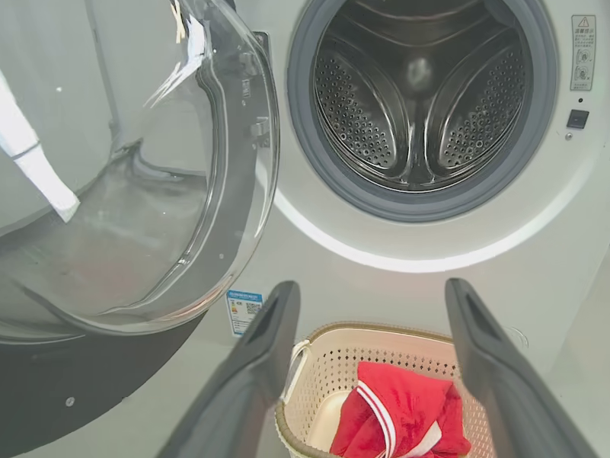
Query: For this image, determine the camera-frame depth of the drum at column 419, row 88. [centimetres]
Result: 74.8 cm.
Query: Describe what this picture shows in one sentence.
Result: A gripper is pointed at a front-loading washing machine with its door open and its drum empty, with a basket holding a red and white garment in front of it.
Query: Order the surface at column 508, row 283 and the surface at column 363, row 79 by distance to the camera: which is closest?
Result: The surface at column 508, row 283.
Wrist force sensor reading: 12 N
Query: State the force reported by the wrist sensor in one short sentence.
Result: The wrist force sensor reads 12 N.
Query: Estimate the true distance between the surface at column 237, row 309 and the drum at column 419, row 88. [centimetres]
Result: 55.9 cm.
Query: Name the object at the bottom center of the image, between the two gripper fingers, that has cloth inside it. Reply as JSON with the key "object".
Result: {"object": "laundry basket"}
